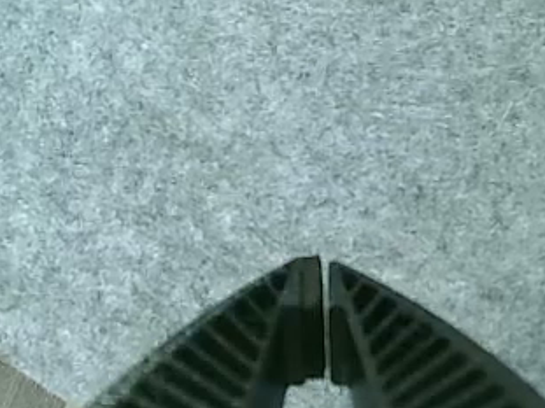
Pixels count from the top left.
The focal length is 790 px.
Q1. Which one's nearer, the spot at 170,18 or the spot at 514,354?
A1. spot at 514,354

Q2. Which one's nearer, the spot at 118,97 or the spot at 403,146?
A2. spot at 403,146

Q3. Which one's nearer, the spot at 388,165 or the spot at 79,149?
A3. spot at 388,165

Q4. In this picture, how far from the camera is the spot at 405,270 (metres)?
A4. 0.229

